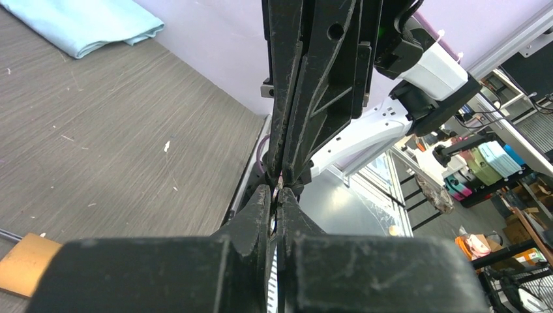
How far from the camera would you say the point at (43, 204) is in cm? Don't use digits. thirty-four centimetres
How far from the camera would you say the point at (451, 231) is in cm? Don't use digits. three hundred forty-eight centimetres
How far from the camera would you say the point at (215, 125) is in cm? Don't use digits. sixty-four centimetres
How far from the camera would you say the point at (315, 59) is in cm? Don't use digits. fifteen centimetres
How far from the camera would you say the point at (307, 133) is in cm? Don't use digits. fifteen centimetres
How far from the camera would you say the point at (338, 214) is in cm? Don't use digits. seventy-three centimetres
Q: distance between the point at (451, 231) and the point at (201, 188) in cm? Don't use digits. three hundred eighty-seven centimetres
